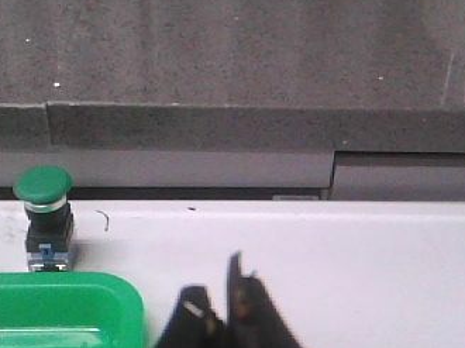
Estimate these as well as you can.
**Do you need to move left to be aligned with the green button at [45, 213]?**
yes

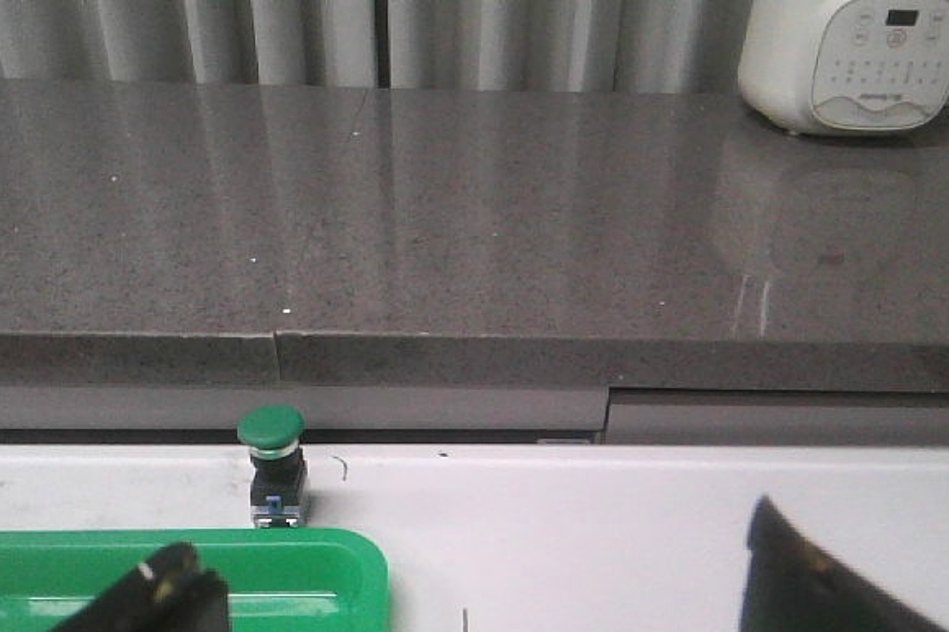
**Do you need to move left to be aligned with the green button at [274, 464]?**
yes

